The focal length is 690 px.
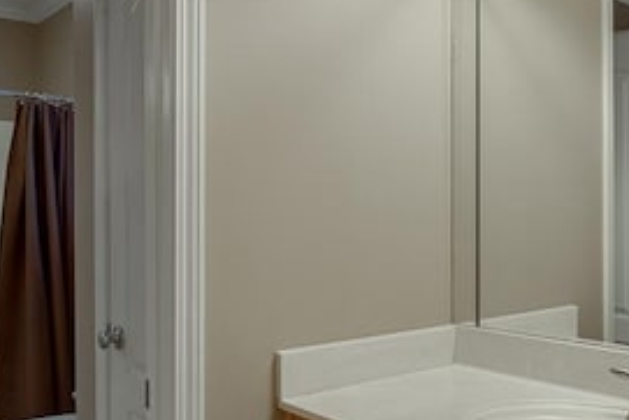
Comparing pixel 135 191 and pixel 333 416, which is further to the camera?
pixel 135 191

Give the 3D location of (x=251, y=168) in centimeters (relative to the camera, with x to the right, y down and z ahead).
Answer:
(-13, -9, 147)

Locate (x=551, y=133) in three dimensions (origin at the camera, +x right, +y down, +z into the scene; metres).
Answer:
(0.60, -0.19, 1.76)

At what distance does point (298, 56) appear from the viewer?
154 cm

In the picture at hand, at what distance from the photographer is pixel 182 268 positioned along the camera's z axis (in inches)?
53.6

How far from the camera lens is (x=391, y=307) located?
1717 millimetres

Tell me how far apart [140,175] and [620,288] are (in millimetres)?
1305

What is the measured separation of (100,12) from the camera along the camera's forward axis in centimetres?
211

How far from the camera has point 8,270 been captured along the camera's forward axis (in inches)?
120

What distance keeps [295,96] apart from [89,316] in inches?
44.5

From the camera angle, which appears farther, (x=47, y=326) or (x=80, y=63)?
(x=47, y=326)

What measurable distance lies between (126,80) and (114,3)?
240 mm

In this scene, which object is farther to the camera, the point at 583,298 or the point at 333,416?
the point at 583,298

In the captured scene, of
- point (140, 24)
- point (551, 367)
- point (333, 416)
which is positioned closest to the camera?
point (333, 416)

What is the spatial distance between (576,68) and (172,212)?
106cm

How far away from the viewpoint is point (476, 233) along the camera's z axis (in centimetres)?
184

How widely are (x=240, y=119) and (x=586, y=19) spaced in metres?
0.90

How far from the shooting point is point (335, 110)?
1599 millimetres

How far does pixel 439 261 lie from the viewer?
6.02 ft

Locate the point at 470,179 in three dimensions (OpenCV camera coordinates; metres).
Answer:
(0.42, -0.08, 1.86)

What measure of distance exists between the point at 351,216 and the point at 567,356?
0.60 m

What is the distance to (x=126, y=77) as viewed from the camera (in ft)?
6.75

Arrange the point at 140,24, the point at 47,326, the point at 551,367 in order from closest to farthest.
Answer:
the point at 551,367
the point at 140,24
the point at 47,326
